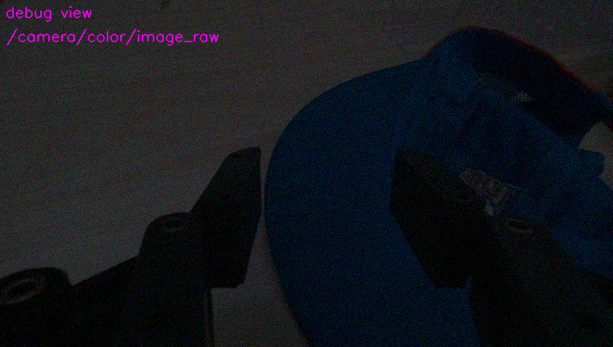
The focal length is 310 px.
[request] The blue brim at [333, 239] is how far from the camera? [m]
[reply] 0.147
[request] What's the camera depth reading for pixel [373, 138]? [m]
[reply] 0.161
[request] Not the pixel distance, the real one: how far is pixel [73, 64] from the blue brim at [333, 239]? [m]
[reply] 0.200
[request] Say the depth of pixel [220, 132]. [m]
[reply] 0.183
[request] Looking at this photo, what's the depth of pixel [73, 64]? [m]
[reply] 0.201
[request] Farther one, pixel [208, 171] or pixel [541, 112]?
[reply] pixel [541, 112]
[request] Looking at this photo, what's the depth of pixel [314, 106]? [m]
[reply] 0.153
